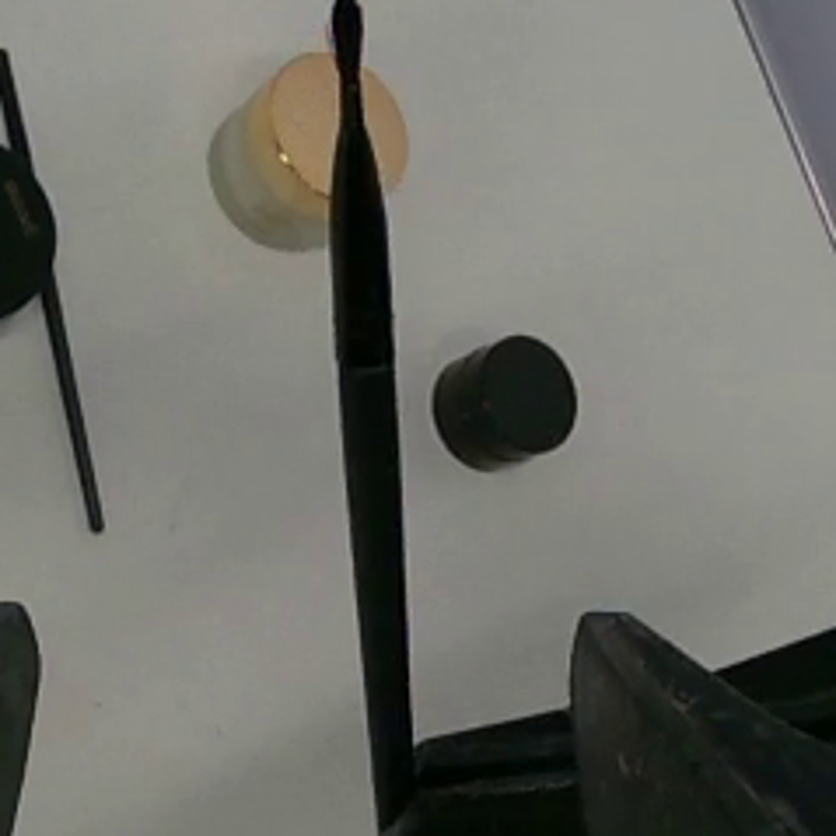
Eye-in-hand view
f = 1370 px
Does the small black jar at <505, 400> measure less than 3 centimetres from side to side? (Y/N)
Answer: N
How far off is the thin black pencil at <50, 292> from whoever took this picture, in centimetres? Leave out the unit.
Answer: 43.7
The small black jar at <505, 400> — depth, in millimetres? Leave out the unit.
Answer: 491
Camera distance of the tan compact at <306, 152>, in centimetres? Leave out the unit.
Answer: 44.7
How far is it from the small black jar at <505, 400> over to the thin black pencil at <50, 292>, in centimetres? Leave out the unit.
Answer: 16.3
